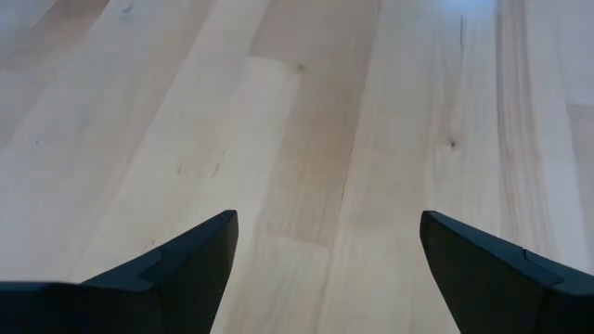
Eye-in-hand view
A string stretched from the spot at (226, 21) to the spot at (22, 31) would measure 6.7 inches.
From the viewpoint of this photo, the spot at (175, 135) is 8.1 inches away.
Out of the spot at (426, 235) and the spot at (22, 31), closest to the camera is the spot at (426, 235).
The z-distance from the camera to the spot at (226, 21) is 9.8 inches.
From the lens, the spot at (185, 73) is about 8.9 inches away.
The camera is separated from the spot at (432, 84) by 8.6 inches.
In this image, the depth of the spot at (465, 109) is roughly 8.3 inches.
